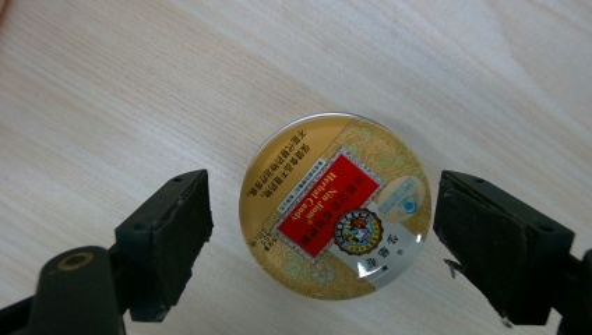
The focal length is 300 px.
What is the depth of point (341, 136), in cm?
10.6
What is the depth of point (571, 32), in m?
0.120
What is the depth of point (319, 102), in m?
0.127
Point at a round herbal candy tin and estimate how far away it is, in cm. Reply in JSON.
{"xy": [335, 205], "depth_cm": 11.0}
